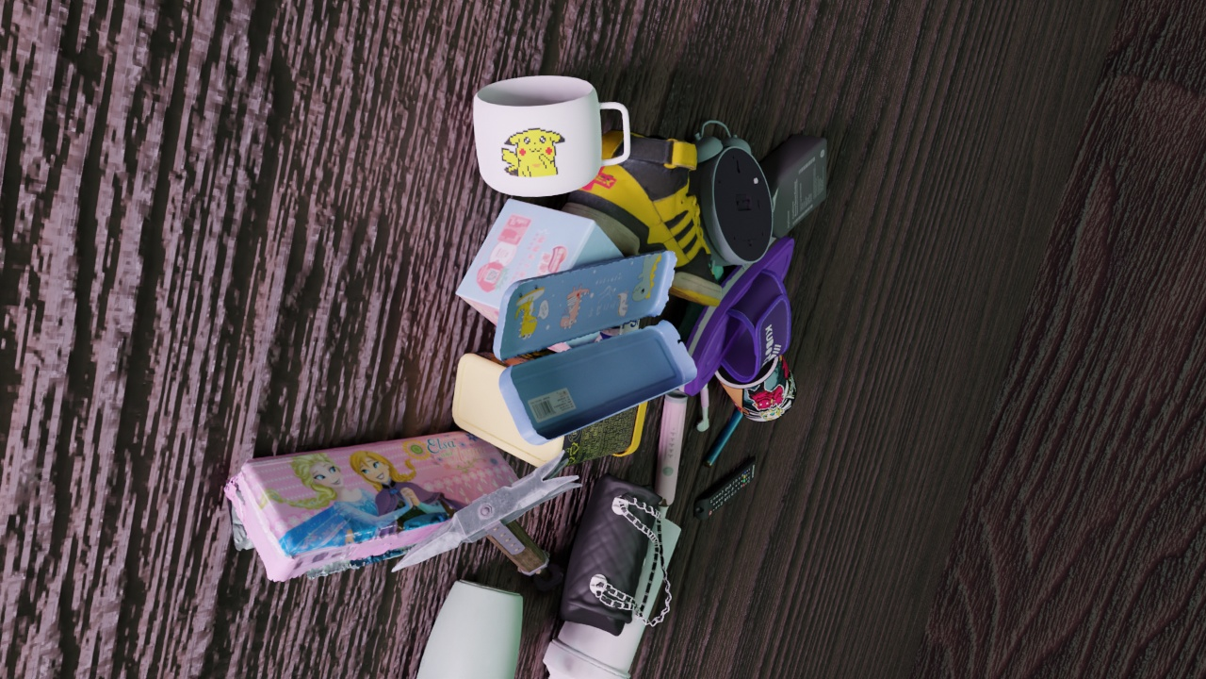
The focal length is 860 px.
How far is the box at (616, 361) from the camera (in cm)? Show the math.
Opposite edges: (503, 400), (692, 357)
Physical size parallel to the image plane ≈ 14.9 cm
Size in the image = √((692 - 503)² + (400 - 357)²) = 194 px
Depth = focal length × physical size / size in the image = 860 × 14.9 / 194 = 66.1 cm
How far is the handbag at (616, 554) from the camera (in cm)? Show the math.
Opposite edges: (630, 482), (588, 626)
Physical size parallel to the image plane ≈ 15.0 cm
Size in the image = √((630 - 588)² + (626 - 482)²) = 150 px
Depth = focal length × physical size / size in the image = 860 × 15.0 / 150 = 86.0 cm
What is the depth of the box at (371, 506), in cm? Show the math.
Opposite edges: (243, 532), (504, 459)
Physical size parallel to the image plane ≈ 20.3 cm
Size in the image = √((504 - 243)² + (532 - 459)²) = 271 px
Depth = focal length × physical size / size in the image = 860 × 20.3 / 271 = 64.4 cm
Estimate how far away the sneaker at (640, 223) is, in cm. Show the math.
Opposite edges: (672, 138), (674, 296)
Physical size parallel to the image plane ≈ 14.8 cm
Size in the image = √((674 - 672)² + (296 - 138)²) = 158 px
Depth = focal length × physical size / size in the image = 860 × 14.8 / 158 = 80.6 cm
